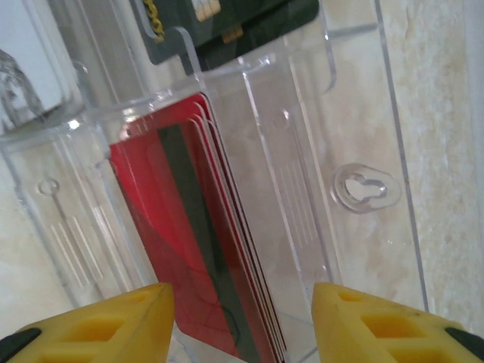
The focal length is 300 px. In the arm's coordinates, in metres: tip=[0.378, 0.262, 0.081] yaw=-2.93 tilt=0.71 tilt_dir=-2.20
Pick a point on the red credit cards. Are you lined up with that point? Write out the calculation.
Red credit cards: pixel (189, 249)
Where the gripper would land if it went straight down: (244, 297)
Gap right in the picture ≈ -0.014 m
Gap up in the picture ≈ 0.014 m
Picture right, in the arm's axes = (cos(yaw), sin(yaw)) = (cos(-2.93), sin(-2.93)) = (-0.978, -0.210)
Picture up, in the arm's axes = (-sin(yaw), cos(yaw)) = (0.210, -0.978)
Move = gap right * picture right + gap up * picture up = -0.014 * (-0.978, -0.210) + 0.014 * (0.210, -0.978) = (0.017, -0.011) m
Target = tip + move = (0.378, 0.262) + (0.017, -0.011) = (0.395, 0.251) m
Length of the move = sqrt(0.017^2 + (-0.011)^2) = 0.02025 m
Lined up (within 0.02 m)? 0.02025 >= 0.02, so no
